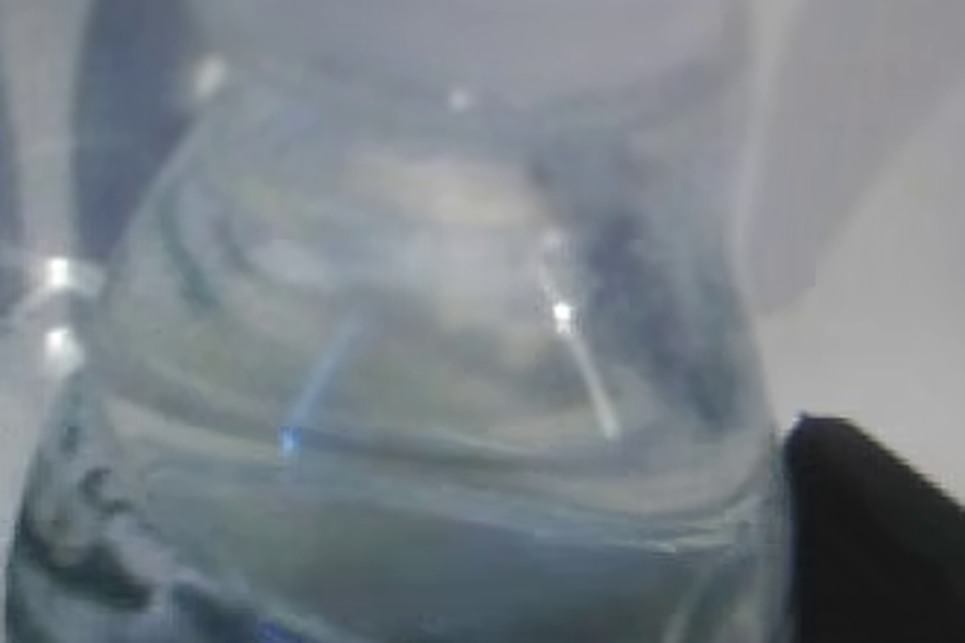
In the direction the fingers point, how far is the bottle at x=437, y=463 ahead of the jaws in cm? around 1.0 cm
Sideways move to line up with the bottle at x=437, y=463, please. Give it in cm. right by 0.6 cm
